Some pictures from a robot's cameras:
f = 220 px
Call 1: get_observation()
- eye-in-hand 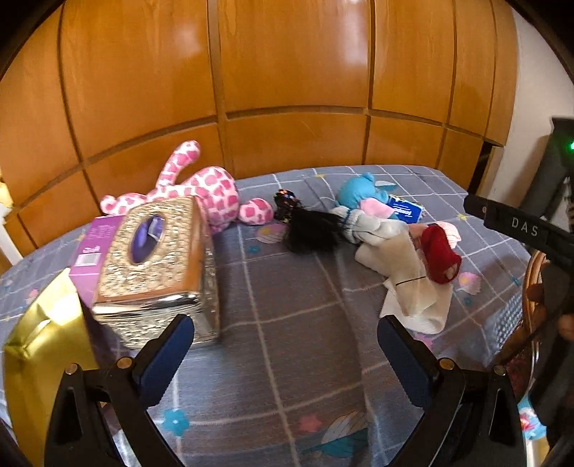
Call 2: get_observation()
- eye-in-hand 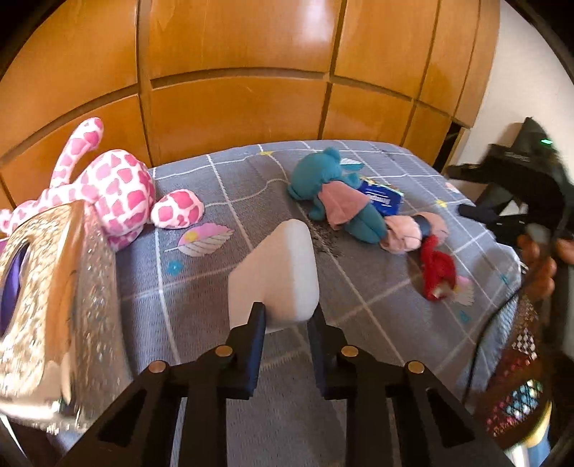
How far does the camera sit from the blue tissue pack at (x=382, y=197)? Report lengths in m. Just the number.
0.286
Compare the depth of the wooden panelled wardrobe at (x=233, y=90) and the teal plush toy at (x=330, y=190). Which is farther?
wooden panelled wardrobe
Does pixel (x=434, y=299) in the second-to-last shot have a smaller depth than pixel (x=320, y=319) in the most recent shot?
Nope.
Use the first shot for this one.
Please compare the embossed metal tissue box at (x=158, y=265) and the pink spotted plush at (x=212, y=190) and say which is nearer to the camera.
embossed metal tissue box
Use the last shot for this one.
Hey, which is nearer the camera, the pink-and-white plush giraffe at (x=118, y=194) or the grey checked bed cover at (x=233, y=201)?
pink-and-white plush giraffe
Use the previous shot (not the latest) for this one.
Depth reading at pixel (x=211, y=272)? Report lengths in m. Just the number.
0.233
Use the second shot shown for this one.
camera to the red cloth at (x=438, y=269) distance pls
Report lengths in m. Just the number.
0.197
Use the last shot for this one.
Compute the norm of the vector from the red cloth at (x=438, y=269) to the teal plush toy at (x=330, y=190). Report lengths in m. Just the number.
0.163
